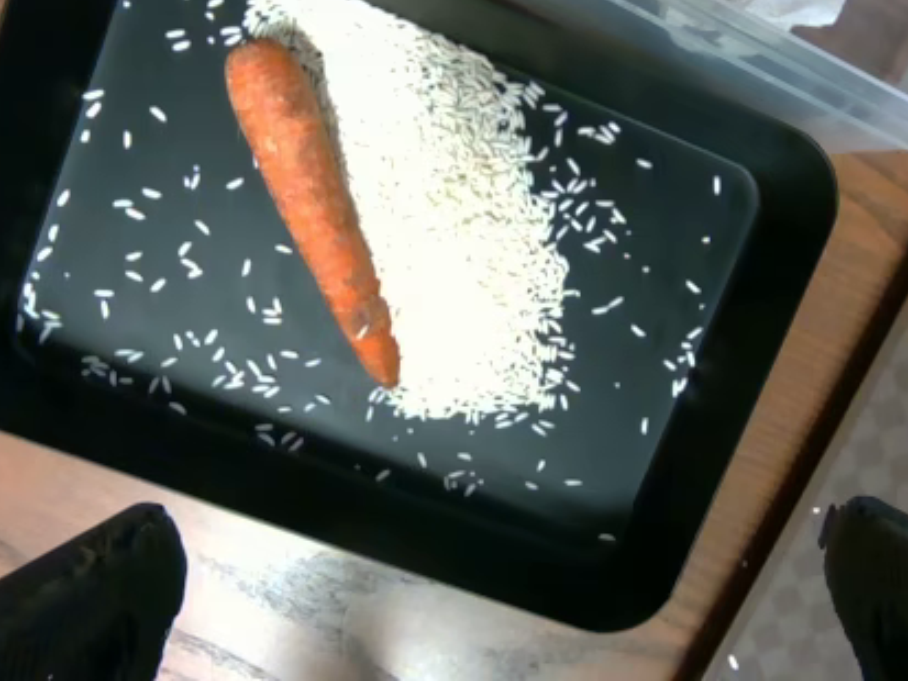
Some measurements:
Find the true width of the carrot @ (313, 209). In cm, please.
2.4

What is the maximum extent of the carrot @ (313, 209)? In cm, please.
13.1

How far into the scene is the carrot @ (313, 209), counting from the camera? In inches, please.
9.7

